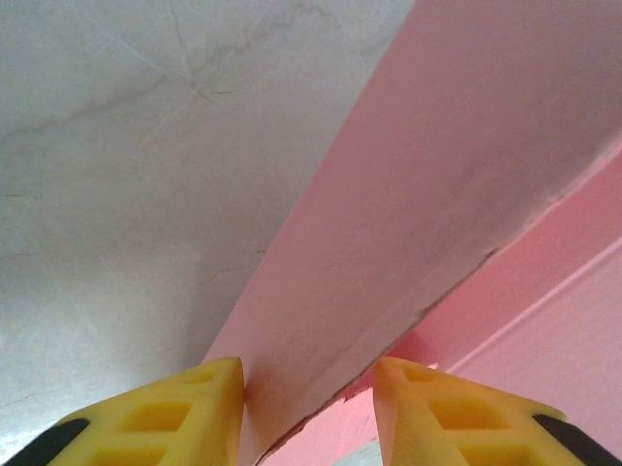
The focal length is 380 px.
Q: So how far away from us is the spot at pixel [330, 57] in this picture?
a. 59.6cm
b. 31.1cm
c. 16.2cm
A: c. 16.2cm
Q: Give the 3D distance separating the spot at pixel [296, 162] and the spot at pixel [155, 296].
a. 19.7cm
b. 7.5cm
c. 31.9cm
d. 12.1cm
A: b. 7.5cm
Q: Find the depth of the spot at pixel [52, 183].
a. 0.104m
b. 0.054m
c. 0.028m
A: a. 0.104m
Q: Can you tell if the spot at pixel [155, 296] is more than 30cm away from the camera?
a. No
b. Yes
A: a. No
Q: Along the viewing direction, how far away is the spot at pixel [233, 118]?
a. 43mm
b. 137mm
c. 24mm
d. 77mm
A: b. 137mm
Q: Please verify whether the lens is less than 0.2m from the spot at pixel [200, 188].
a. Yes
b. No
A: a. Yes
